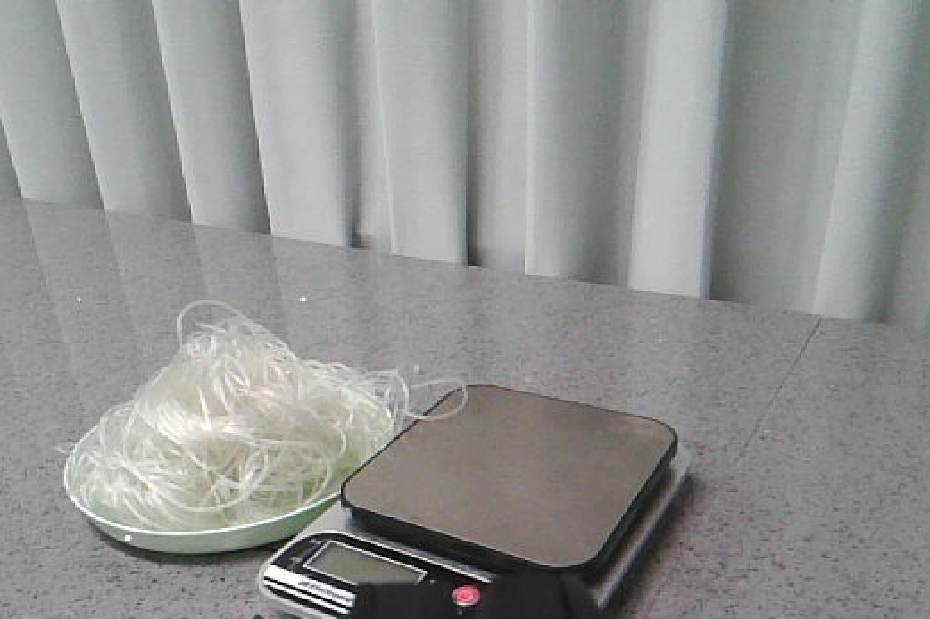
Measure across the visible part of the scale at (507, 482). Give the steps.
True size ≈ 18.4 cm
Edge pixels: (323, 514), (682, 483)
Size in pixels = sqrt((682 - 323)^2 + (514 - 483)^2) = 360 px
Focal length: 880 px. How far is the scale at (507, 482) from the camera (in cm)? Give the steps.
Depth = focal length * true size / size in pixels = 880 * 18.4 / 360 = 45.0 cm
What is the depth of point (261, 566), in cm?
43.9
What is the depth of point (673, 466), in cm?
46.4
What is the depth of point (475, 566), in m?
0.39
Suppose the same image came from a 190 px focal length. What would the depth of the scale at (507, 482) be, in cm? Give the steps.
Depth = focal length * true size / size in pixels = 190 * 18.4 / 360 = 9.7 cm
